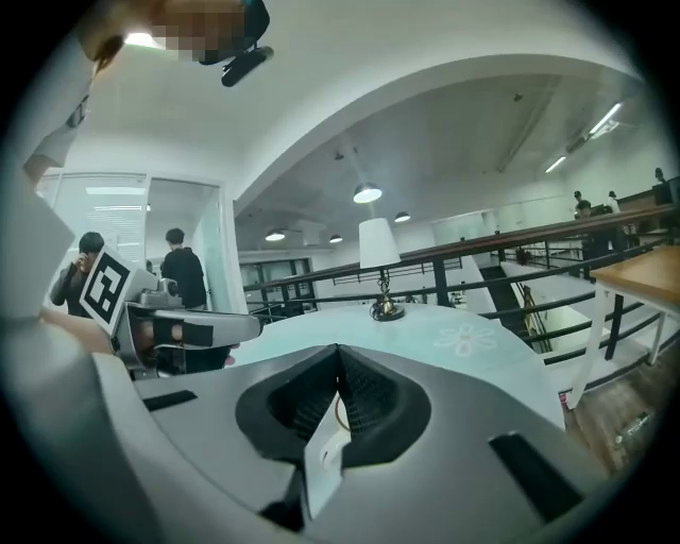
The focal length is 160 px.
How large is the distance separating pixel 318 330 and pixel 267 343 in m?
0.198

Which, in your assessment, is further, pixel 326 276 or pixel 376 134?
pixel 376 134

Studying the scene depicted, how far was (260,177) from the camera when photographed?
5.025ft

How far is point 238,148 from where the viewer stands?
1819 mm

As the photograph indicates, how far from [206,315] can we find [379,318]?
1.777 ft

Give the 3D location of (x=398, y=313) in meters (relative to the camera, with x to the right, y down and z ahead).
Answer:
(0.216, 0.164, 0.559)

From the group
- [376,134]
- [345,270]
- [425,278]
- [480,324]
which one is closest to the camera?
[480,324]

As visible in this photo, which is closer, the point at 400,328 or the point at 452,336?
the point at 452,336

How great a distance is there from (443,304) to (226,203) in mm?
2457

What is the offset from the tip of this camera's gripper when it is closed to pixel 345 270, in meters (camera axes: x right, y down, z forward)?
(0.046, -0.045, 0.977)

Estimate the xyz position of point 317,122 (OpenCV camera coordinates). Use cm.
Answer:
(-18.4, -118.2, 102.4)

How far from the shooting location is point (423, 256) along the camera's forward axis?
80.5cm

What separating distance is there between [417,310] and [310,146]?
60.72 inches

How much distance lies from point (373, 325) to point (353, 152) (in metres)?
3.241

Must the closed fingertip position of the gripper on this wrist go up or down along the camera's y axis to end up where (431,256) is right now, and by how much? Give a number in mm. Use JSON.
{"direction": "up", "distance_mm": 120}

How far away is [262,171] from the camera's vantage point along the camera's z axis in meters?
1.456

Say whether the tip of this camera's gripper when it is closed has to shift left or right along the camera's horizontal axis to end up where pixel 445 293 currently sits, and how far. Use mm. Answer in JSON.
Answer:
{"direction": "right", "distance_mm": 566}

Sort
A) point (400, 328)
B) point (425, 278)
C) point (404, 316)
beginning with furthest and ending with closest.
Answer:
point (425, 278), point (404, 316), point (400, 328)

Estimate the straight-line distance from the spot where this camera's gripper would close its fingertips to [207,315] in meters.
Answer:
0.114

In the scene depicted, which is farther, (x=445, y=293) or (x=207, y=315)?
(x=445, y=293)

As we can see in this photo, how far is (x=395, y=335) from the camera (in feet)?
1.447

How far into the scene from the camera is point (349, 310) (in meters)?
0.795

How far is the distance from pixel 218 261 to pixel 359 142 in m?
2.976

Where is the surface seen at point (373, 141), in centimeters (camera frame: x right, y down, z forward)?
(61.3, -234.0, 246.8)

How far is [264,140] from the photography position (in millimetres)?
1486

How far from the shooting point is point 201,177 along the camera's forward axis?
1.461m

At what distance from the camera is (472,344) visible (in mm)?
284
